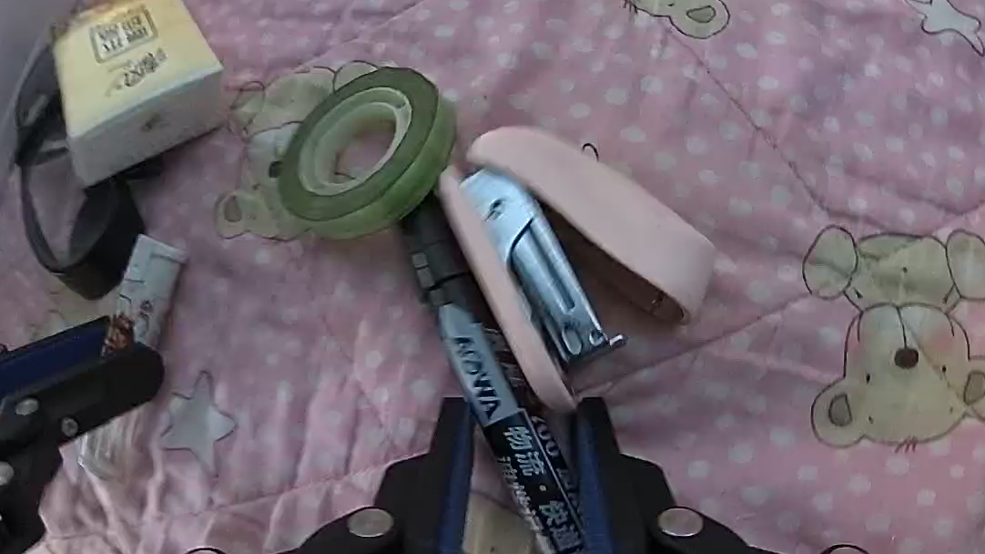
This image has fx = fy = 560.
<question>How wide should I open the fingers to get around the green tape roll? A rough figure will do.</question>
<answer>0.05 m</answer>
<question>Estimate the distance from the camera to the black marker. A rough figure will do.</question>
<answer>0.12 m</answer>
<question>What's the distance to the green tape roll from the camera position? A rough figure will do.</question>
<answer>0.14 m</answer>
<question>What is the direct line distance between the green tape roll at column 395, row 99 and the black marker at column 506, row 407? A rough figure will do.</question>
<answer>0.08 m</answer>
